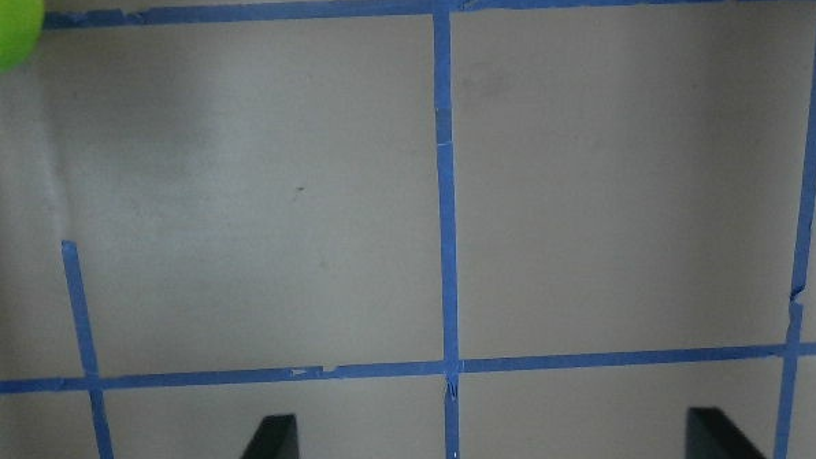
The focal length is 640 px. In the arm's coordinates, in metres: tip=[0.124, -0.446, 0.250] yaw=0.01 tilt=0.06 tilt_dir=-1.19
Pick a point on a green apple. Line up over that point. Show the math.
Green apple: at (22, 10)
Where the gripper would land: (451, 218)
Error right in the picture ~ -0.228 m
Error up in the picture ~ 0.130 m
Picture right, in the arm's axes = (cos(yaw), sin(yaw)) = (cos(0.01), sin(0.01)) = (1.000, 0.010)
Picture up, in the arm's axes = (-sin(yaw), cos(yaw)) = (-0.010, 1.000)
Move = error right * picture right + error up * picture up = -0.228 * (1.000, 0.010) + 0.130 * (-0.010, 1.000) = (-0.229, 0.128) m
New position = tip + move = (0.124, -0.446) + (-0.229, 0.128) = (-0.105, -0.318) m
Length of the move = sqrt((-0.229)**2 + 0.128**2) = 0.262 m
Lined up already (within 0.02 m)? 0.262 >= 0.02, so no
